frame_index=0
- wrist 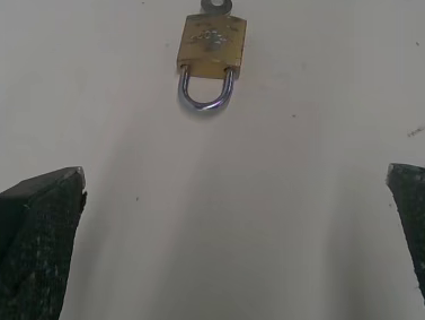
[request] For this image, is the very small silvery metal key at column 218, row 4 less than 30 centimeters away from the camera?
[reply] Yes
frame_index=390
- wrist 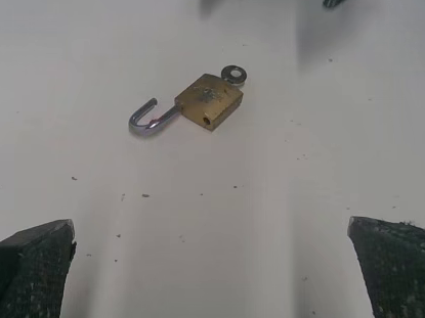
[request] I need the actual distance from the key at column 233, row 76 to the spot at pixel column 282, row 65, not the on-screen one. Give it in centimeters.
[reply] Somewhere around 2.6 centimeters.
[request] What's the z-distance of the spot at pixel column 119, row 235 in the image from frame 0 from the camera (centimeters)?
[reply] The spot at pixel column 119, row 235 in the image from frame 0 sits about 14.6 centimeters away.
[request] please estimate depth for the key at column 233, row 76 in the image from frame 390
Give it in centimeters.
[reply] The camera is 20.2 centimeters from the key at column 233, row 76 in the image from frame 390.
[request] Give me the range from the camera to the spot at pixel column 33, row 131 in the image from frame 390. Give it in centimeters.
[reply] Maybe 18.2 centimeters.
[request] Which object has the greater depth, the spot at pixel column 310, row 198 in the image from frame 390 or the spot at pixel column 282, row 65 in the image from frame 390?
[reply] The spot at pixel column 282, row 65 in the image from frame 390 is further.
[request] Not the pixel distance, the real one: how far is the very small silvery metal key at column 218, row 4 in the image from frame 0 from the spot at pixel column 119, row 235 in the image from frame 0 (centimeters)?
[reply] I'd say 10.2 centimeters.
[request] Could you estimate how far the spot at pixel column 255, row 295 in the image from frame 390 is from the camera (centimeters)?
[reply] Its depth is about 13.4 centimeters.
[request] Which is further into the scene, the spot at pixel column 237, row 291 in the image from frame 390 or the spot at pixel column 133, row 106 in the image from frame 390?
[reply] The spot at pixel column 133, row 106 in the image from frame 390 is farther.
